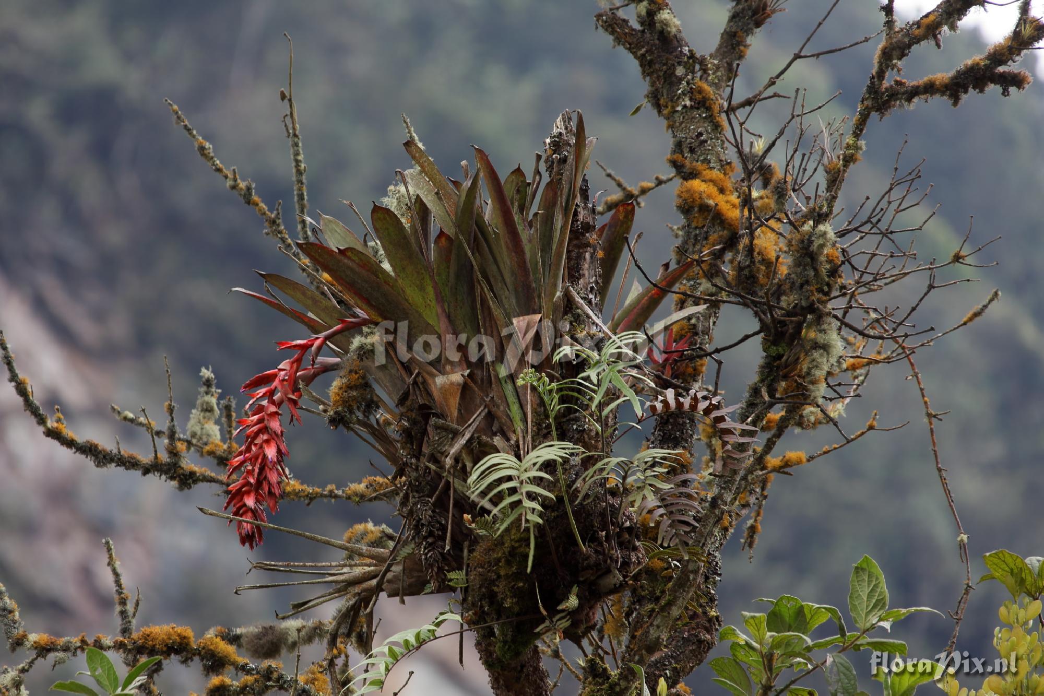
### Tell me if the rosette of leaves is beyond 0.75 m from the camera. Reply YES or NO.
YES.

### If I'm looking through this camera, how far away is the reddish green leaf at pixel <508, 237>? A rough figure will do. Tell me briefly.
Looks like 1.8 m.

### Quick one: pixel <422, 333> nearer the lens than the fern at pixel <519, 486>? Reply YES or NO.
NO.

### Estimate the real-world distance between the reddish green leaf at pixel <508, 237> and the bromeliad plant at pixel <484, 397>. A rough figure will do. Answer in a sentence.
It comes to 0.3 m.

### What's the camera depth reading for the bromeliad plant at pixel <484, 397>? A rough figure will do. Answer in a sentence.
It's 1.8 m away.

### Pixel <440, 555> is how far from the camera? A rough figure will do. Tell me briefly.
Estimated at 1.8 m.

